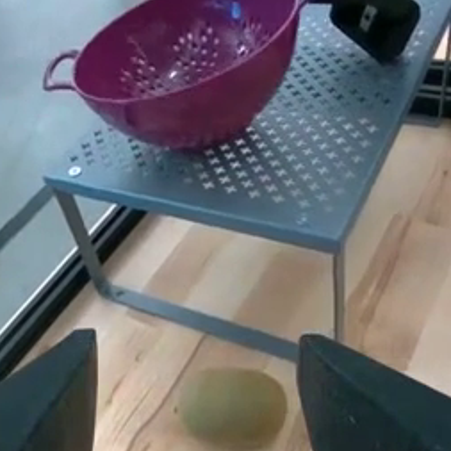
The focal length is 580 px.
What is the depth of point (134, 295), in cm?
50.3
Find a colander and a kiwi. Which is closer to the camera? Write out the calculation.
Colander: at (182, 68), depth ≈ 41.1 cm
Kiwi: at (234, 400), depth ≈ 36.4 cm
Comparison: 36.4 < 41.1
Answer: kiwi
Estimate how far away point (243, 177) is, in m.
0.369
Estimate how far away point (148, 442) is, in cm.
40.6
